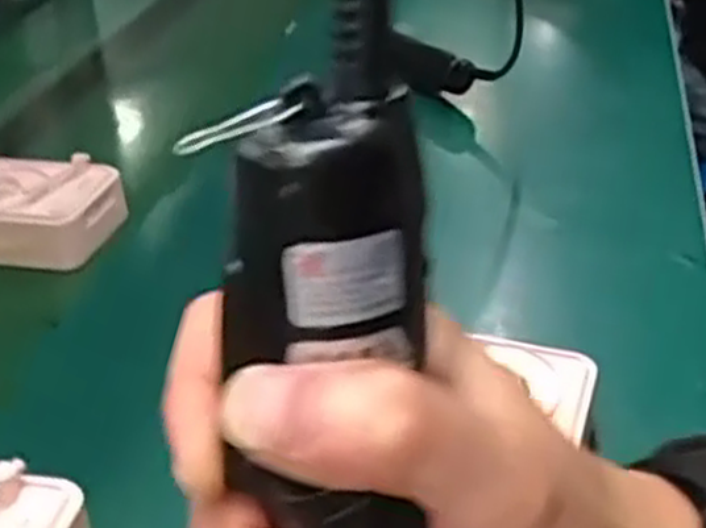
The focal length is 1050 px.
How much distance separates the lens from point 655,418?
0.624m

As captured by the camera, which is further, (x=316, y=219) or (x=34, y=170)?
(x=34, y=170)

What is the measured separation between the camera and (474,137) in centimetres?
95.5

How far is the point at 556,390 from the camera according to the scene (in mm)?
587

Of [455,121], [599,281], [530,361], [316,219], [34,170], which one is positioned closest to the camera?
[316,219]

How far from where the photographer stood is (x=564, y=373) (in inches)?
23.38

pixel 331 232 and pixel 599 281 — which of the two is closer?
pixel 331 232

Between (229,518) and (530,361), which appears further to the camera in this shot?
(530,361)

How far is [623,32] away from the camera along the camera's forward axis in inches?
49.88

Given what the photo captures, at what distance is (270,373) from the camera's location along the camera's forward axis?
0.195m

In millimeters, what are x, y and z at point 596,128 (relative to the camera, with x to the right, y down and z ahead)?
(233, -130, 993)

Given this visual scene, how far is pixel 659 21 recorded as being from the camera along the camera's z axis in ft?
4.363

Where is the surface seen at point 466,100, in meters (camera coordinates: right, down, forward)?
(0.109, -0.156, 0.994)

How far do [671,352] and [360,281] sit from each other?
1.707 feet

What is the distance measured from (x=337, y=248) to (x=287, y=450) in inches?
1.45

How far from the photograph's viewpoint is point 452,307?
0.917 m

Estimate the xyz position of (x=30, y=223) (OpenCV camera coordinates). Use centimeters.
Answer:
(-23.8, -3.1, 79.0)

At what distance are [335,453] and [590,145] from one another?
2.655 ft

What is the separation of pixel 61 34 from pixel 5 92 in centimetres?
13.1

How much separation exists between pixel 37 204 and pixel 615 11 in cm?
81.5

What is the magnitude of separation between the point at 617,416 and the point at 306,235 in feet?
1.531

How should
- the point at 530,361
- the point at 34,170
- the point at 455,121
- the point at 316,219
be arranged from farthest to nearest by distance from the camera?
1. the point at 455,121
2. the point at 34,170
3. the point at 530,361
4. the point at 316,219

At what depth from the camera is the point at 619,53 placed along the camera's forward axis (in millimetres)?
1208
